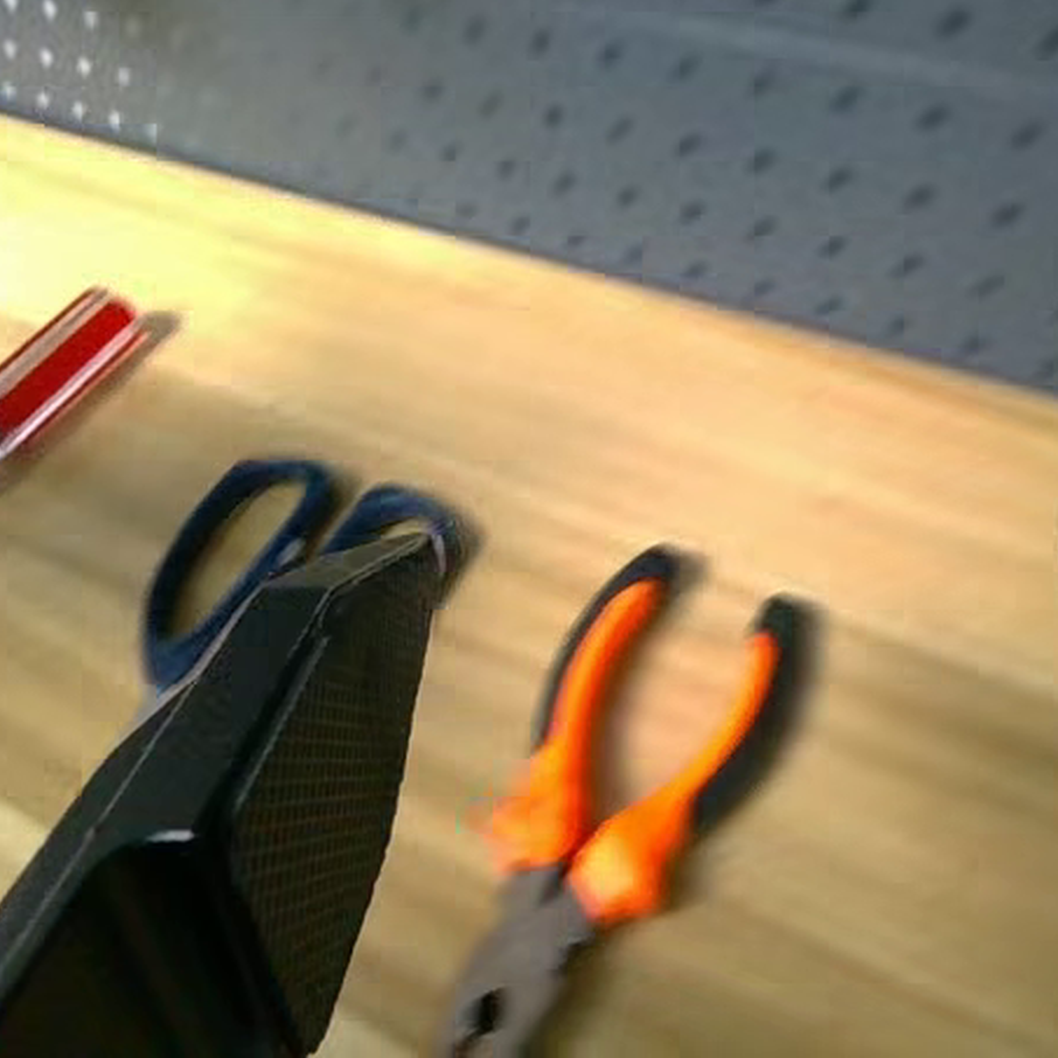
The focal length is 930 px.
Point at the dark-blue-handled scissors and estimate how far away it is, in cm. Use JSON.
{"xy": [386, 507], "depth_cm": 27.4}
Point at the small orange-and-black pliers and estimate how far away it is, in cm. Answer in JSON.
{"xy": [582, 876], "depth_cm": 20.0}
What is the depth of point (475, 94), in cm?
29.9
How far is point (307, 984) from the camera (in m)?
0.068
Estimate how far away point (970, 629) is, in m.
0.244
